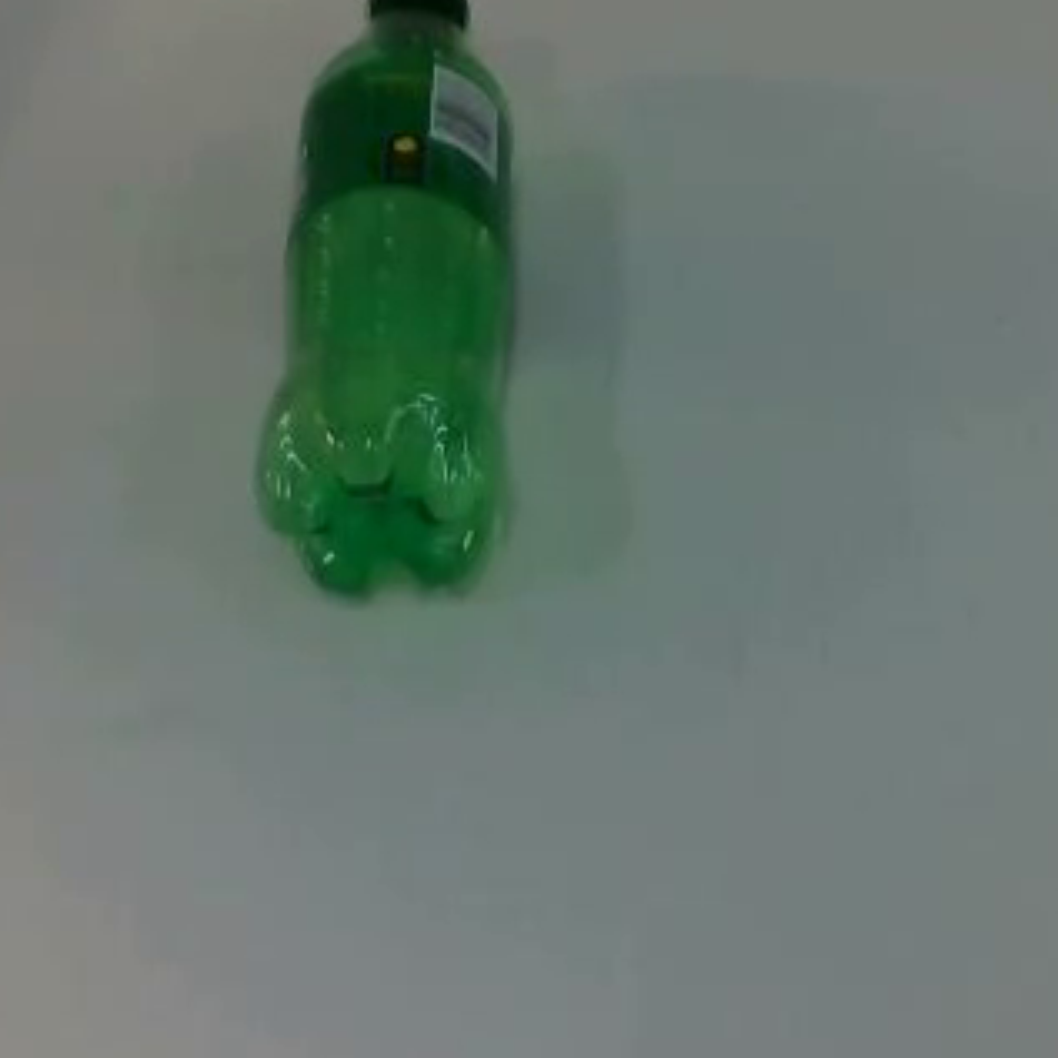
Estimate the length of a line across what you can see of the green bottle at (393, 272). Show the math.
Real span ≈ 5.9 cm
Edge pixels: (288, 267), (511, 278)
Apparent span = √((511 − 288)² + (278 − 267)²) = 223 px
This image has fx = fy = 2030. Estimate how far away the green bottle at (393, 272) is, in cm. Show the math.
Distance from the camera = focal length × real span / apparent span = 2030 × 5.9 / 223 = 53.7 cm
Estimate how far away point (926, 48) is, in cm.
67.2
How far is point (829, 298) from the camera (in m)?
0.59
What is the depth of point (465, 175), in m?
0.55
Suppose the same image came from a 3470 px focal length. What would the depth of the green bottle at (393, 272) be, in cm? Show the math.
Distance from the camera = focal length × real span / apparent span = 3470 × 5.9 / 223 = 91.8 cm
